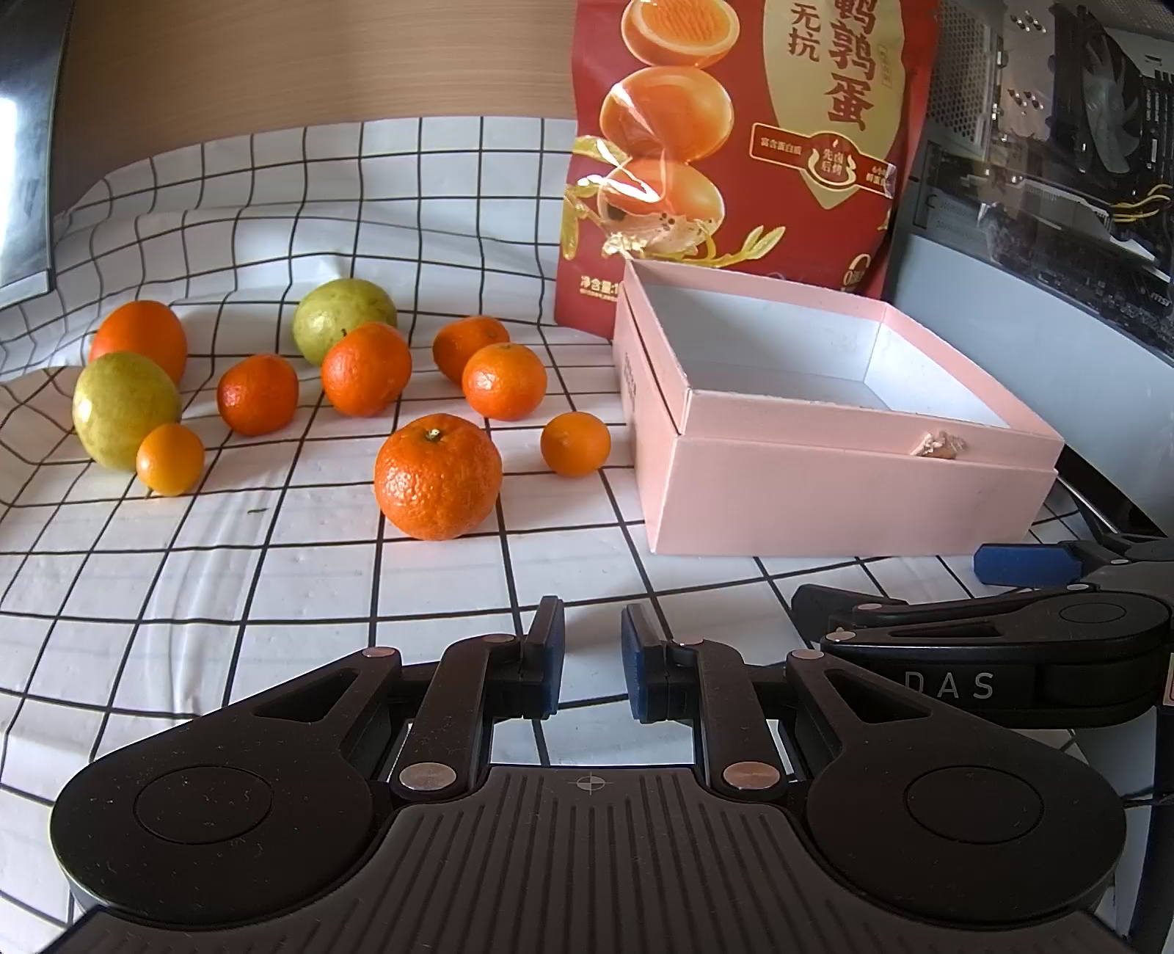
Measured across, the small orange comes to 1.2 in.
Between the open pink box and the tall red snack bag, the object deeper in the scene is the tall red snack bag.
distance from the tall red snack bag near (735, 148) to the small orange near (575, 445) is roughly 9.3 in
